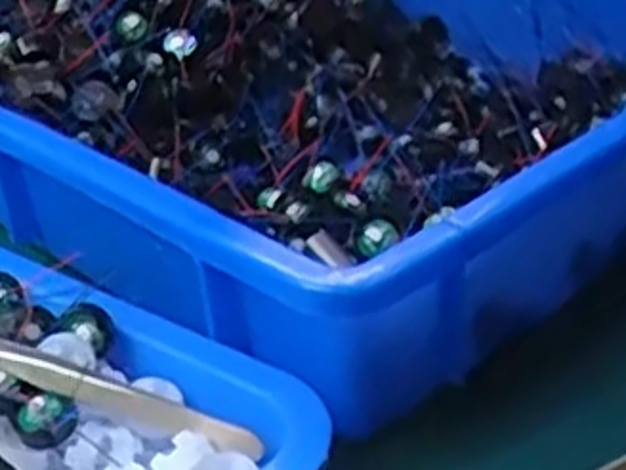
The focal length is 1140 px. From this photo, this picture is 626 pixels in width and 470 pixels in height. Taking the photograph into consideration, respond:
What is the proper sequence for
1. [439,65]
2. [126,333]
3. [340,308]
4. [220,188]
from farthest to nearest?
[439,65]
[220,188]
[126,333]
[340,308]

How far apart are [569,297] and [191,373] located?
14.7 centimetres

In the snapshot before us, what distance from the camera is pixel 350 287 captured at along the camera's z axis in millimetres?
339

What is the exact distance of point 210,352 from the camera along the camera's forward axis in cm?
38.9

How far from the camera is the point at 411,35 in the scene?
23.44 inches

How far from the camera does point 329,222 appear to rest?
441 millimetres

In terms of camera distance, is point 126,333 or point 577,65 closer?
point 126,333

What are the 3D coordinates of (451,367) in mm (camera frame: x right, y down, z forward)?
(47, 45, 392)

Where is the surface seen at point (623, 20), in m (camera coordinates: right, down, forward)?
(0.135, -0.093, 0.507)

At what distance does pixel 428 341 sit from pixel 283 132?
0.633 ft

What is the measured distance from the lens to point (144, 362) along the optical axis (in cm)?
39.7

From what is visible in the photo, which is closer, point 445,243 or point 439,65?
point 445,243

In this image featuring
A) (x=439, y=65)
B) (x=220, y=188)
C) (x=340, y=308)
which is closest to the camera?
(x=340, y=308)

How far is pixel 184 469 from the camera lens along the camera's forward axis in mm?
351

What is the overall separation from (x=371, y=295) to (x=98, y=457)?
0.106m

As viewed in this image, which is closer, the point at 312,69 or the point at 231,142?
the point at 231,142

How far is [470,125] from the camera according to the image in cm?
54.3

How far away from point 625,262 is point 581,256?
2.0cm

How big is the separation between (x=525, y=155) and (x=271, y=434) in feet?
0.606

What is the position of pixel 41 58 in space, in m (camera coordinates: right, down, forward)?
(-0.131, -0.085, 0.549)

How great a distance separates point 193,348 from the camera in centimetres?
39.2

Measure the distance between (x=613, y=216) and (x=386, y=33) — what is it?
0.199 m

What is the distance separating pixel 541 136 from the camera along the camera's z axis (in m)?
0.480
